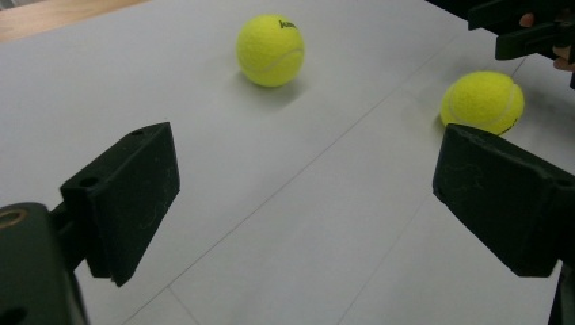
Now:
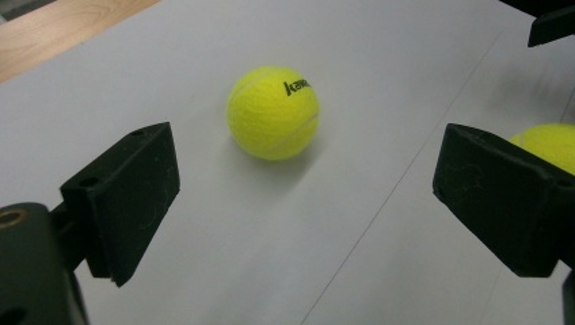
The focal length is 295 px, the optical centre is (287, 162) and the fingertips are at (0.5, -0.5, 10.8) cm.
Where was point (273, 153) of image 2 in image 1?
[268, 74]
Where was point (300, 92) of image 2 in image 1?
[290, 29]
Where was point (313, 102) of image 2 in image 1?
[300, 38]
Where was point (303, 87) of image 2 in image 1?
[292, 26]
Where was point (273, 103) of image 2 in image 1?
[270, 31]
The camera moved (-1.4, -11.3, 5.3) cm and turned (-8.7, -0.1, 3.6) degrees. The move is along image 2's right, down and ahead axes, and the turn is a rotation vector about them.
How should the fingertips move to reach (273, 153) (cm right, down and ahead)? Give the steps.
Same point in image 1: (268, 74)
Lens distortion: small
With the camera's turn undone = (268, 74) rotated by (8.7, 0.1, -3.6) degrees = (260, 24)
Disparity in y = 24 - 153 = -129 px
Pixels from centre = 24 - 162 = -138 px
Depth = (focal length × move down - pixels from centre × move ahead) / disparity = (295 × (-11.3) - (-138) × 5.3) / (-129) = (-3333.5 - (-731.4)) / (-129) = -2602.1 / (-129) = 20.2 cm
Right of the camera = (x - centre x) × depth / focal length = (273 - 287) × 20.2 / 295 = -1.0 cm
Down from the camera = (y - centre y) × depth / focal length = (153 - 162) × 20.2 / 295 = -0.6 cm
Offset = (right, down, depth) - fingertips = (-1.0, -0.6, 20.2) - (0.5, -0.5, 10.8) = (-1.5, -0.1, 9.4) cm
If I closed now, would that point be between the fingertips? no
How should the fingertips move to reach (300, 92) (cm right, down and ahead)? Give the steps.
Same point in image 1: (290, 29)
Lens distortion: small
With the camera's turn undone = (290, 29) rotated by (8.7, 0.1, -3.6) degrees = (280, -29)
Disparity in y = -29 - 92 = -121 px
Pixels from centre = -29 - 162 = -191 px
Depth = (focal length × move down - pixels from centre × move ahead) / disparity = (295 × (-11.3) - (-191) × 5.3) / (-121) = (-3333.5 - (-1012.3)) / (-121) = -2321.2 / (-121) = 19.2 cm
Right of the camera = (x - centre x) × depth / focal length = (300 - 287) × 19.2 / 295 = 0.8 cm
Down from the camera = (y - centre y) × depth / focal length = (92 - 162) × 19.2 / 295 = -4.6 cm
Offset = (right, down, depth) - fingertips = (0.8, -4.6, 19.2) - (0.5, -0.5, 10.8) = (0.3, -4.1, 8.4) cm
If I closed now, would that point be between the fingertips? no
